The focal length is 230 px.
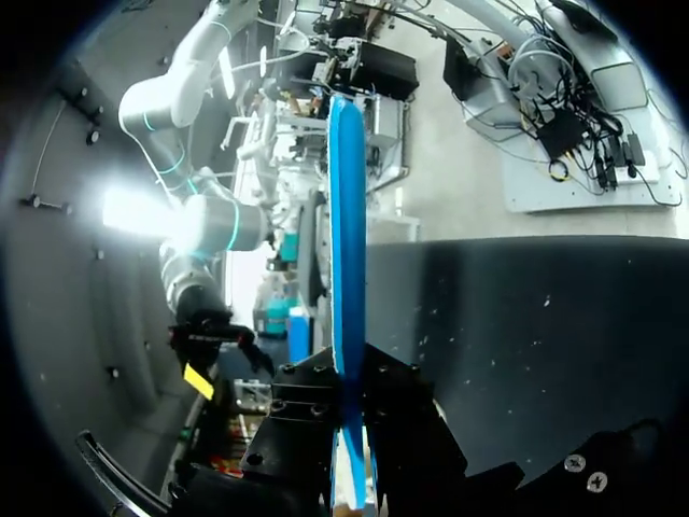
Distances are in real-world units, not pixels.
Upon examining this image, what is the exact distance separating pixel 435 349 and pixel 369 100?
2138 millimetres

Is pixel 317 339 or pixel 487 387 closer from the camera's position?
pixel 487 387

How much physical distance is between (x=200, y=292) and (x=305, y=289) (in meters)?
1.276

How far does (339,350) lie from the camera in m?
0.083

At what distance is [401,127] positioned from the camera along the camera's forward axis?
64.21 inches

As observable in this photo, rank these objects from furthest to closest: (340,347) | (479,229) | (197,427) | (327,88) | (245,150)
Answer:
(197,427) > (327,88) > (245,150) > (479,229) > (340,347)

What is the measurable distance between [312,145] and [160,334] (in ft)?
14.431

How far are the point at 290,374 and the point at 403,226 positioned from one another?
5.503 ft

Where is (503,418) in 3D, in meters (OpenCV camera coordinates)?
(0.117, 0.118, 0.115)

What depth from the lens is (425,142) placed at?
1437 mm

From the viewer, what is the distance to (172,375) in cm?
282.2

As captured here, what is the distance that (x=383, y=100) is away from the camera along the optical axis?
157.2cm

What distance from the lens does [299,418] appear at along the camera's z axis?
63mm

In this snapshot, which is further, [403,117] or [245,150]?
[403,117]

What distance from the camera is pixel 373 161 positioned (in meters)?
2.089

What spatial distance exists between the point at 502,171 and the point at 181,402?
4962 mm

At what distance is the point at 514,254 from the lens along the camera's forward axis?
0.136 meters

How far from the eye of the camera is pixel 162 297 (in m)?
2.997

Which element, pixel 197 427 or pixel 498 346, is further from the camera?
pixel 197 427

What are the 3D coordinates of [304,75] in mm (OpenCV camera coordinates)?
(-420, -1688, 1483)

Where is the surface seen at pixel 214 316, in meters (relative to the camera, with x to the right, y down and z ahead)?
(-0.189, 0.071, 0.270)

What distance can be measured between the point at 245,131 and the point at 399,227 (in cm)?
473.1

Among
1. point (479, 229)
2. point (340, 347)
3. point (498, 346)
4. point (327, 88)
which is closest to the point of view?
point (340, 347)
